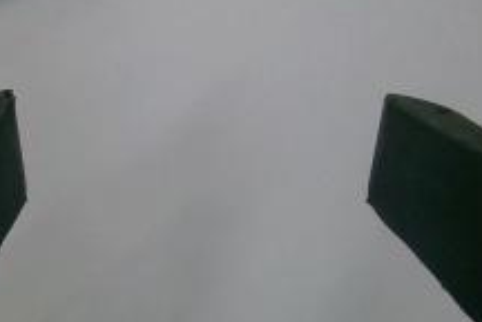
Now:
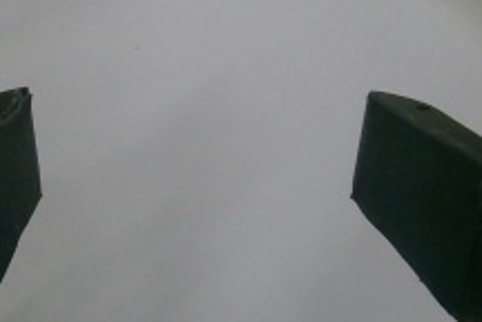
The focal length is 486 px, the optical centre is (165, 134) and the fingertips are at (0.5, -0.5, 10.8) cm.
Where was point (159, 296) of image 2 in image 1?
[170, 305]
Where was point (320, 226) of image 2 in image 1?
[339, 231]
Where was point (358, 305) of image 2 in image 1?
[381, 310]
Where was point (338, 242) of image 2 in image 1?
[358, 246]
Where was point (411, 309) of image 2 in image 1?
[437, 315]
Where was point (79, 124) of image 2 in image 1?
[76, 135]
